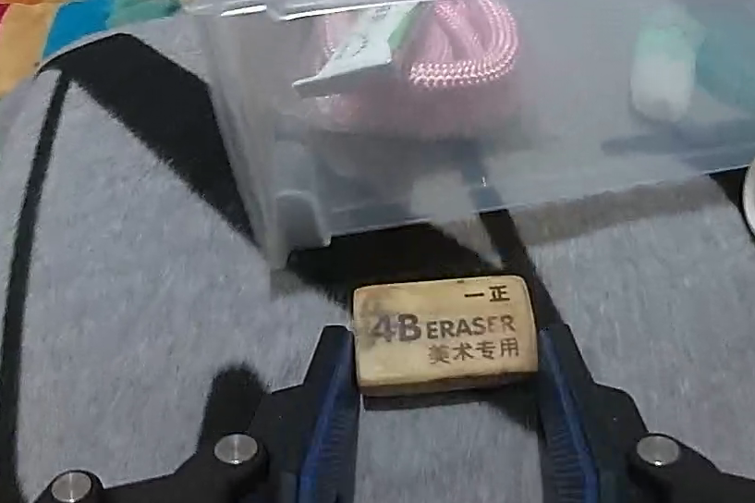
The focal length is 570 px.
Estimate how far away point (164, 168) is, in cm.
16.5
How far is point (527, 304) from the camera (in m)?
0.126
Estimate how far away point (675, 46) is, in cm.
12.7
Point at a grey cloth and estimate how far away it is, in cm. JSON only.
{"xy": [149, 293], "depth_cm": 13.6}
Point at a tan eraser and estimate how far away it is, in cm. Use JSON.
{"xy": [441, 335], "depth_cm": 12.1}
